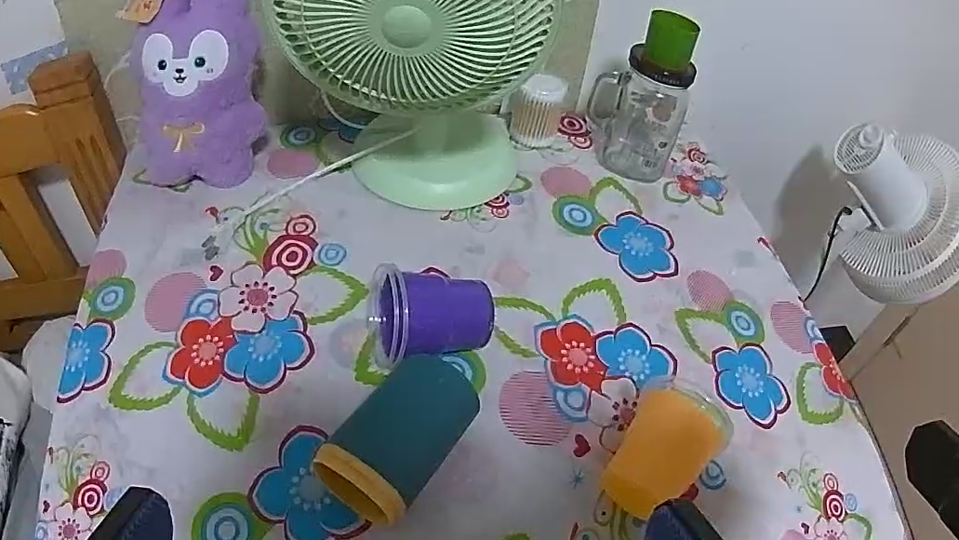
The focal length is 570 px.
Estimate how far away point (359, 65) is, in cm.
38.5
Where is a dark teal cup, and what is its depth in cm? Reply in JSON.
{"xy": [400, 439], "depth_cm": 34.5}
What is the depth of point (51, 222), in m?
0.665
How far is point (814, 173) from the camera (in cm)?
78.0
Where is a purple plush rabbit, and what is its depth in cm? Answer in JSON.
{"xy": [195, 81], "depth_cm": 48.0}
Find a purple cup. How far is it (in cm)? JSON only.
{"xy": [432, 311], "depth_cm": 39.5}
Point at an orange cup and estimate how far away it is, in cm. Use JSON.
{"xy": [665, 451], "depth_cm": 33.8}
